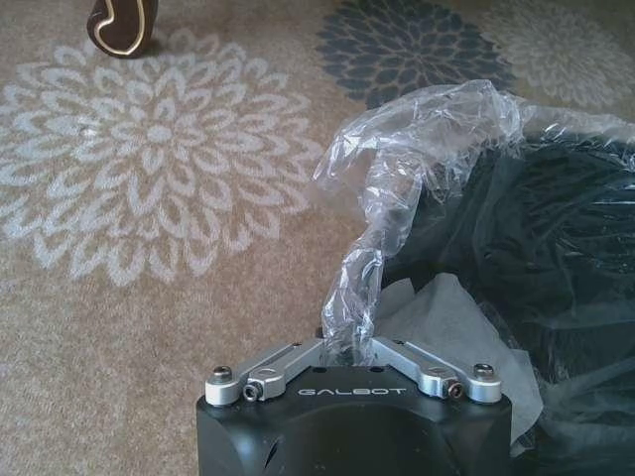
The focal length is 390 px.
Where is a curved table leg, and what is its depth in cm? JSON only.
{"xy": [120, 25], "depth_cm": 53.9}
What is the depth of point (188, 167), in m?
0.52
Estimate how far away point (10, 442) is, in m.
0.35
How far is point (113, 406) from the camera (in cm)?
38.0
